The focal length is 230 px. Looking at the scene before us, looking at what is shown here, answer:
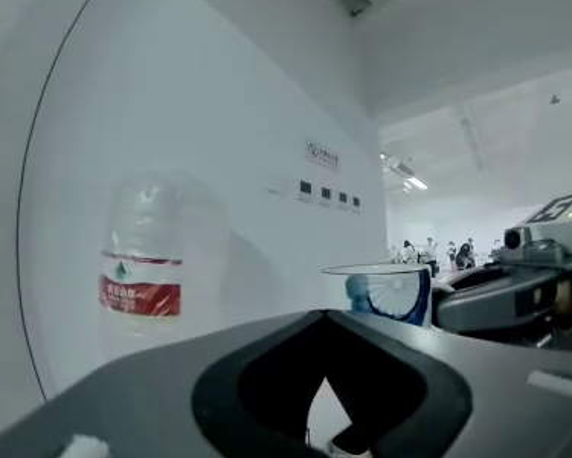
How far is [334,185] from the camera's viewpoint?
45.91 inches

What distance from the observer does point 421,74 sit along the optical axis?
4.011 feet

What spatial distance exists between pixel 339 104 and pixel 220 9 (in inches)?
33.97

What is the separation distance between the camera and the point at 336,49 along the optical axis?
1.398 m

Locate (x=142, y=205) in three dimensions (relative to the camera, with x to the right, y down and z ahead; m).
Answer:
(-0.274, -0.039, 0.416)

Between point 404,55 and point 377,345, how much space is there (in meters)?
2.061

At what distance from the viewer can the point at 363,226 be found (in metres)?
1.301

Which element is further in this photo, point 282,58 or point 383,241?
point 383,241

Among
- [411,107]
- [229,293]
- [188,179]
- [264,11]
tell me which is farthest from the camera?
[411,107]

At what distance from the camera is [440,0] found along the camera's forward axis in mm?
1052

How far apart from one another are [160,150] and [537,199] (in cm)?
637.9

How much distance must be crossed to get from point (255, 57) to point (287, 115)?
1.018 feet

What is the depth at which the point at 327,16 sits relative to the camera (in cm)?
141.2

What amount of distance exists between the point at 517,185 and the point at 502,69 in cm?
472.2

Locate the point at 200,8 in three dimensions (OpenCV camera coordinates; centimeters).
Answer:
(-39.7, -87.7, 68.8)

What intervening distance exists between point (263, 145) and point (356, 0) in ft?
7.894

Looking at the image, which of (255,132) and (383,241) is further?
(383,241)

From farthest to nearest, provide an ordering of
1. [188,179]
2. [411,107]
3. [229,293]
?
1. [411,107]
2. [229,293]
3. [188,179]

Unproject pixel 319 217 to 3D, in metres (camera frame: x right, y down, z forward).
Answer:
(0.156, -0.053, 1.073)

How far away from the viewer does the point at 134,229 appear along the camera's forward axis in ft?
1.330

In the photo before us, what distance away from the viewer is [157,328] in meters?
0.400

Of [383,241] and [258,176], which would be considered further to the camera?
[383,241]

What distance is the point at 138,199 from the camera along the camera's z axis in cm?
41.4
